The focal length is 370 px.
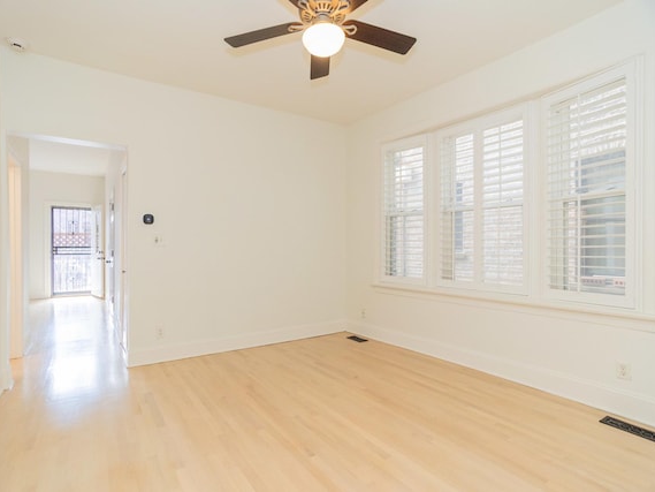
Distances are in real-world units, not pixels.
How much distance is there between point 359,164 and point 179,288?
2.71 metres

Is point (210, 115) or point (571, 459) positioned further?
point (210, 115)

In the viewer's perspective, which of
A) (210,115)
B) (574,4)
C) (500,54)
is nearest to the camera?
(574,4)

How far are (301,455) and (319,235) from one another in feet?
10.3

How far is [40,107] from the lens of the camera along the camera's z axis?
3225 millimetres

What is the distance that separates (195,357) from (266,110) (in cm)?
292

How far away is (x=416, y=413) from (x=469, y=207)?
2.00 meters

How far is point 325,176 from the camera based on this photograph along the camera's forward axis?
5008 millimetres

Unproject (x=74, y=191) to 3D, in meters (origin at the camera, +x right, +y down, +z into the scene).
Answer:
(-5.88, -1.26, 8.68)

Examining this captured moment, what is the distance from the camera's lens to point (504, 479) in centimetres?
187

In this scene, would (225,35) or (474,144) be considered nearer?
(225,35)

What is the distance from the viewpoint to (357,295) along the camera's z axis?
16.3 ft

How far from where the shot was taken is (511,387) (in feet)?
10.0

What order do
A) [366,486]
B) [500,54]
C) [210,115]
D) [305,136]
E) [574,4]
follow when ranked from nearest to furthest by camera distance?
[366,486], [574,4], [500,54], [210,115], [305,136]

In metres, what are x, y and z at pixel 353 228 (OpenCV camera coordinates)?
(0.36, -0.23, 5.05)

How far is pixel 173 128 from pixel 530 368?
404 centimetres

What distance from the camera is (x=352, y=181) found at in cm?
507

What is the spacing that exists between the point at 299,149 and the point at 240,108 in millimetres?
882

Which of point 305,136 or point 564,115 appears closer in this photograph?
point 564,115

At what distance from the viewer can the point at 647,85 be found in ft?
7.96

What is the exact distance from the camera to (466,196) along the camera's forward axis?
367 cm

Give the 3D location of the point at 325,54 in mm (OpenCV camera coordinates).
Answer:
(-12, -1077, 2100)

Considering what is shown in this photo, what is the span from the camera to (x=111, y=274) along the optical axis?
652 cm
